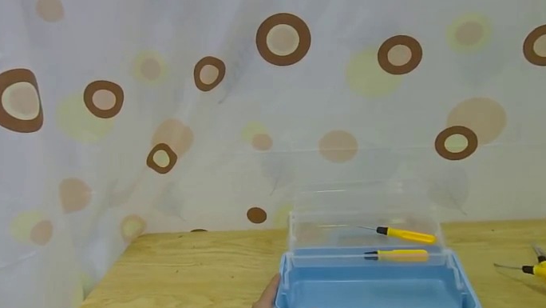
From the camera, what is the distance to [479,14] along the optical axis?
0.639m

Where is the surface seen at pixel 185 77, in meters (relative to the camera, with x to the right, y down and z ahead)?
(-0.164, -0.159, 0.729)

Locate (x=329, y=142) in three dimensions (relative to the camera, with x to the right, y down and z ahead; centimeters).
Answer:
(10.9, -2.6, 77.4)

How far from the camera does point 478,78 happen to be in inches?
26.90

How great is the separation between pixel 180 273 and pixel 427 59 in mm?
626

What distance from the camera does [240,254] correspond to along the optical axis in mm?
806

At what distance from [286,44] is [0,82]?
45.1cm

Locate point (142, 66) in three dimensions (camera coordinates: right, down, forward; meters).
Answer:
(-0.235, -0.175, 0.698)

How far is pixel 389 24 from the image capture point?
2.186 ft

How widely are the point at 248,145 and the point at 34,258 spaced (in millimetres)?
418

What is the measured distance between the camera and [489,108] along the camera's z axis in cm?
70.6

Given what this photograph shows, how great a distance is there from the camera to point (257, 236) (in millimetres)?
857

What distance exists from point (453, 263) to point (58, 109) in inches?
26.64

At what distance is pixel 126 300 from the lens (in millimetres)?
711

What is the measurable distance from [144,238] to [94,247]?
130 millimetres

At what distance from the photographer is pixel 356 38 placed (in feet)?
2.249

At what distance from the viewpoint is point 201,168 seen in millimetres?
829
